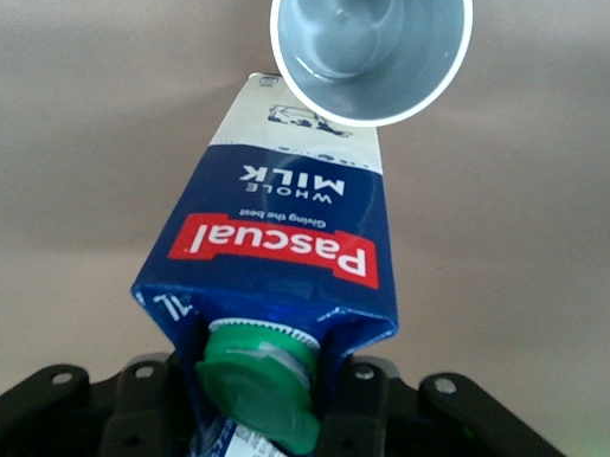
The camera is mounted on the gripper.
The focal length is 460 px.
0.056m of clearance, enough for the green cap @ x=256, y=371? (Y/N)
Y

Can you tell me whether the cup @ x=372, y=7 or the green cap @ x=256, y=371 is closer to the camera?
green cap

